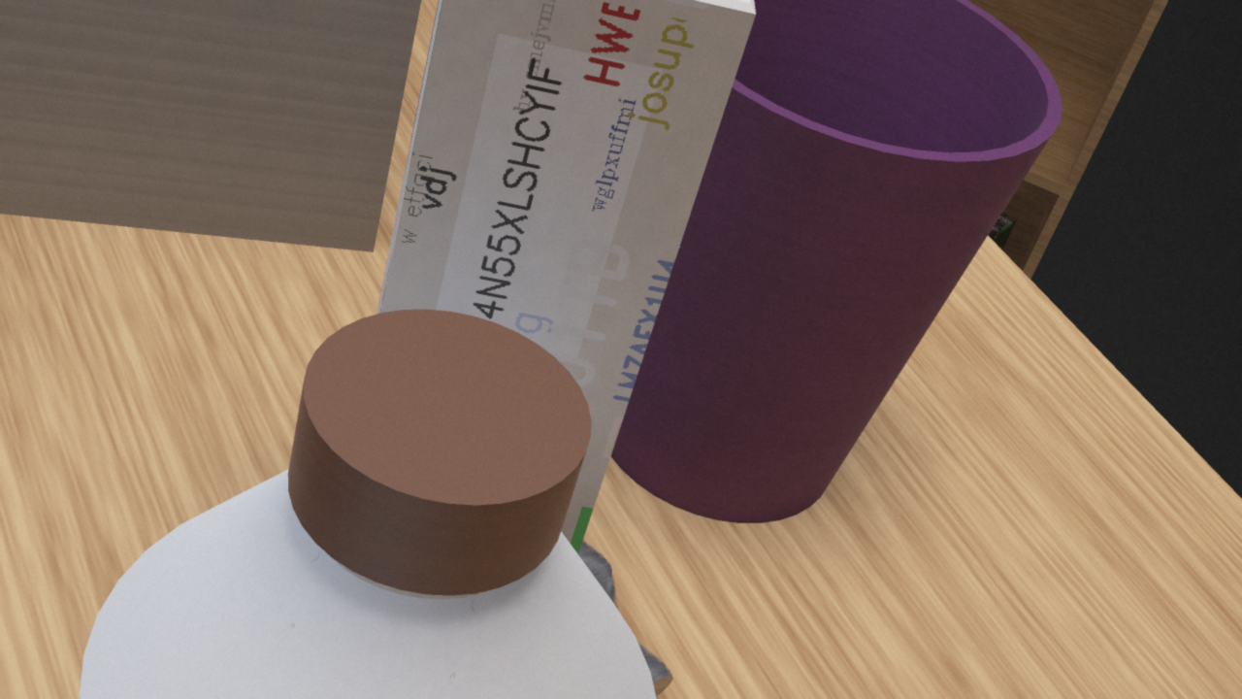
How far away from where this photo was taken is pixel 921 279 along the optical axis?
34.4 cm

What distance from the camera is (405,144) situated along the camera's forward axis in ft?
1.586

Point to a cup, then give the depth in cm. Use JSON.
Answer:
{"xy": [826, 242], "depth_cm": 33.1}

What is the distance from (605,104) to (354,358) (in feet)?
0.158

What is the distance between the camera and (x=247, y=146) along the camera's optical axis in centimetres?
41.3

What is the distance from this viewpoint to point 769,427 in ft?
1.212

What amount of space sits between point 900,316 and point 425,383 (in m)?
0.194

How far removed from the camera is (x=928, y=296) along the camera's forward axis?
13.83 inches

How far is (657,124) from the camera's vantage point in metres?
0.203

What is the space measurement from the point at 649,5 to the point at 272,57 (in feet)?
0.737

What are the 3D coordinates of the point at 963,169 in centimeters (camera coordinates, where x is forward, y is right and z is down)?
(32.1, 6.5, -3.4)

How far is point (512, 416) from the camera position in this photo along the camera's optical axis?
0.173 m

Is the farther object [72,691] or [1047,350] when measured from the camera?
[1047,350]

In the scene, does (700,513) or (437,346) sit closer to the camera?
(437,346)

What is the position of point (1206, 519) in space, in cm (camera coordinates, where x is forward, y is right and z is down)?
(43.9, 15.3, 4.5)

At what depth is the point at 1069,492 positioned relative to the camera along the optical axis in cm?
43.3

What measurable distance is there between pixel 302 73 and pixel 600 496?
4.89 inches

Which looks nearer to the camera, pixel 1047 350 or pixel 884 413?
pixel 884 413
